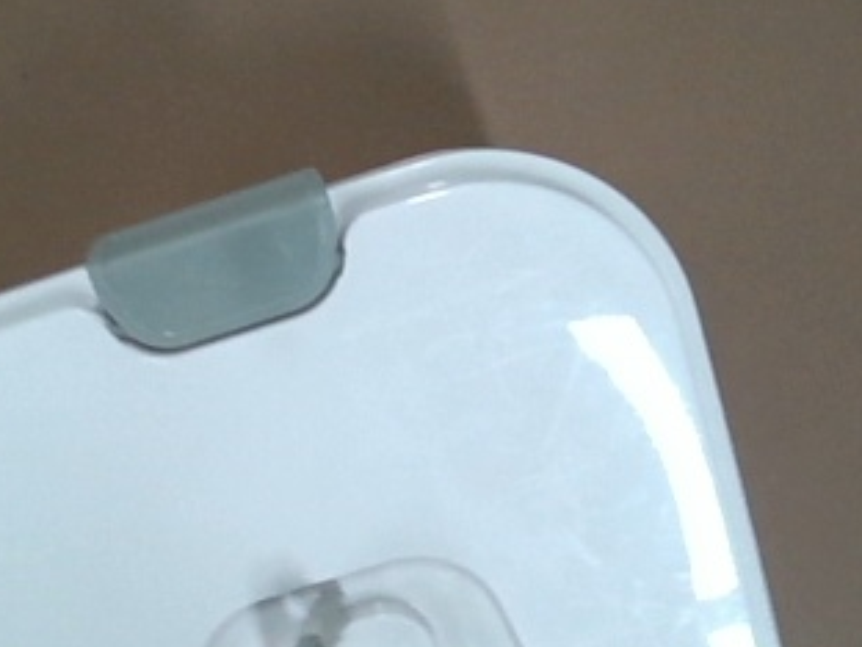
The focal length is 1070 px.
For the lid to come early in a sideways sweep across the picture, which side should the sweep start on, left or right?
left

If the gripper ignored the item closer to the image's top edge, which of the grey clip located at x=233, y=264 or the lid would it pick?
the lid

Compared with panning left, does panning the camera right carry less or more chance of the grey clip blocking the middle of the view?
less

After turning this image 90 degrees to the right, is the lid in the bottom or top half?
top

